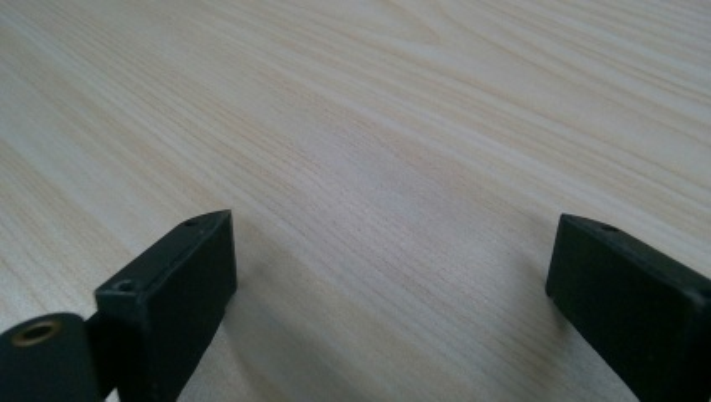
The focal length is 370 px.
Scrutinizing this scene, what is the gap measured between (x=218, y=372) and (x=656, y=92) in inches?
6.84

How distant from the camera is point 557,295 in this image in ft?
0.310

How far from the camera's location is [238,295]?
0.100 meters

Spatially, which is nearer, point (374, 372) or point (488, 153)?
point (374, 372)

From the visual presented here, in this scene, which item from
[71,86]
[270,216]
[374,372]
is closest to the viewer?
[374,372]

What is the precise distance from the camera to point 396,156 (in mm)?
121

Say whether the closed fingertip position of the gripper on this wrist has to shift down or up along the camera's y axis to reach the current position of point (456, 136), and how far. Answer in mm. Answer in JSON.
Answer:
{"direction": "up", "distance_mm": 29}

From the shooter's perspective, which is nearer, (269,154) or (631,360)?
(631,360)

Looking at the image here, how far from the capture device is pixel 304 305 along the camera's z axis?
3.86 inches

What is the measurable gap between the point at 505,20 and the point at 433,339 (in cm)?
13.6

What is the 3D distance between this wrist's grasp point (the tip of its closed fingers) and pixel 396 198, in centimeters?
0.8

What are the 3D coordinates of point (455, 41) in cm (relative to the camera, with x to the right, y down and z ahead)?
(4.1, -6.5, 14.8)

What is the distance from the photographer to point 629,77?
5.45 inches

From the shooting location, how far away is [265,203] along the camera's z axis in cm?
11.3

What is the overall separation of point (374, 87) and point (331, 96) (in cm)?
1.7

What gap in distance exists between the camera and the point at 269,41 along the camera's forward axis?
14.9cm

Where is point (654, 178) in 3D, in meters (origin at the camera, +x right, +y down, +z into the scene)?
(0.097, -0.007, 0.117)

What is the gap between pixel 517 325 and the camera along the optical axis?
0.313ft

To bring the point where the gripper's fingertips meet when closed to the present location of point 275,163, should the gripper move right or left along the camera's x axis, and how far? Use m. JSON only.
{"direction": "left", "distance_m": 0.035}

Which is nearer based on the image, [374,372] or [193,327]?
[193,327]

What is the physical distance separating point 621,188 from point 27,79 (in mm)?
215

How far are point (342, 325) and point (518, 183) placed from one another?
0.071m

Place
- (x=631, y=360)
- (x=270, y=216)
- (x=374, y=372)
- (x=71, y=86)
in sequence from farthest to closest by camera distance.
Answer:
(x=71, y=86) → (x=270, y=216) → (x=374, y=372) → (x=631, y=360)

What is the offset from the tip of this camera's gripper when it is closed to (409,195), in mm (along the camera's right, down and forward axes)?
(8, -8, 2)

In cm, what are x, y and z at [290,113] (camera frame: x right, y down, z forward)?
(-2.3, -3.1, 13.0)

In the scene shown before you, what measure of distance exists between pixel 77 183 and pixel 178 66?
57 millimetres

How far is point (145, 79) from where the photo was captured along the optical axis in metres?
0.138
